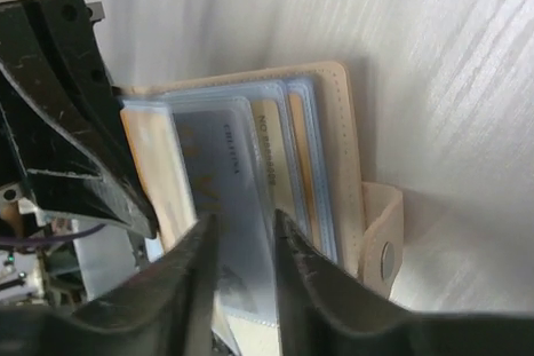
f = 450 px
Q: Am I, at my fingertips, closer than 0.03 m to the tan credit card at (296, 102)?
A: no
